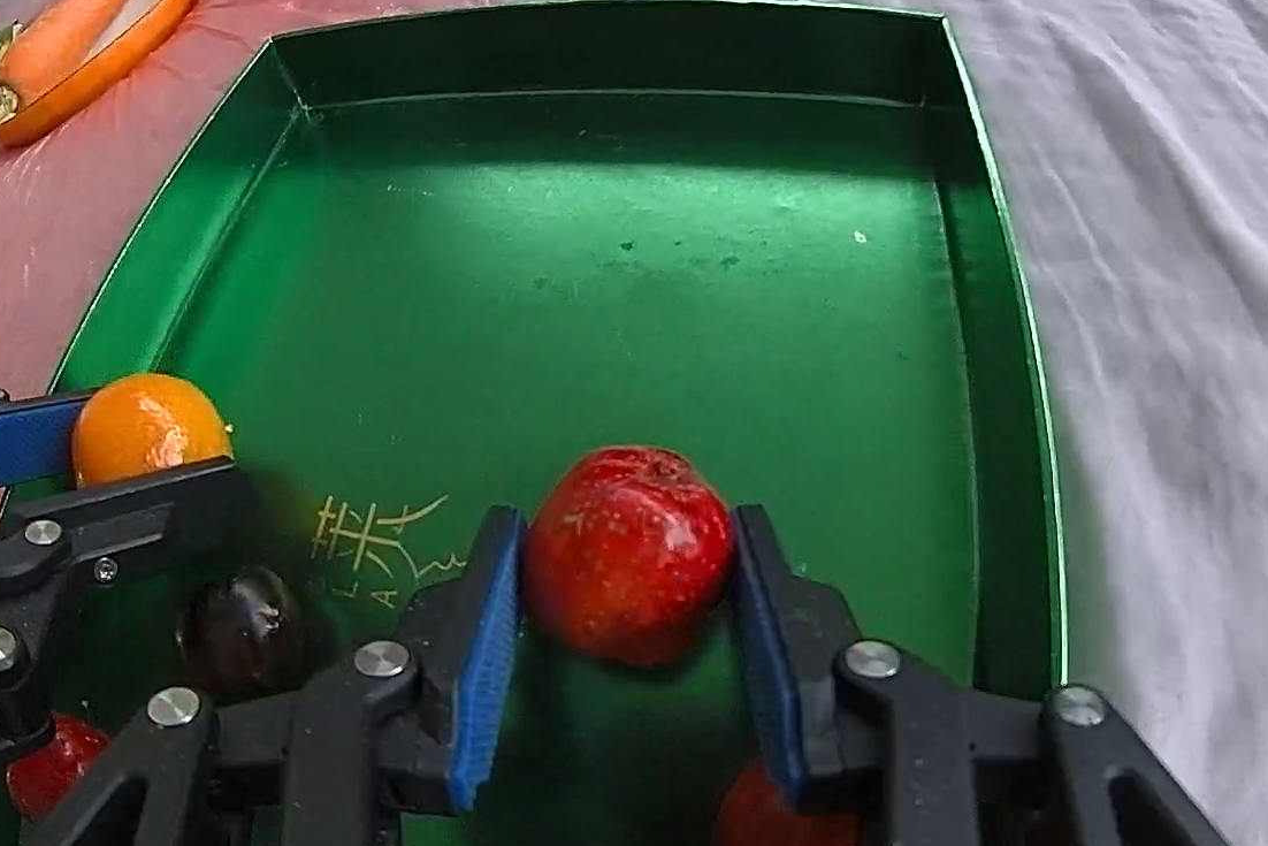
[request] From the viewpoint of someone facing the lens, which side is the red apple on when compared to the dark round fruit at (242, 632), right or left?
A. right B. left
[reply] B
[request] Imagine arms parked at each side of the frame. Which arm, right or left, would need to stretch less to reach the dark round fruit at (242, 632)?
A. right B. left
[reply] B
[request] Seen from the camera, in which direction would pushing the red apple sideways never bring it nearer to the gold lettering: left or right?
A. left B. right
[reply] B
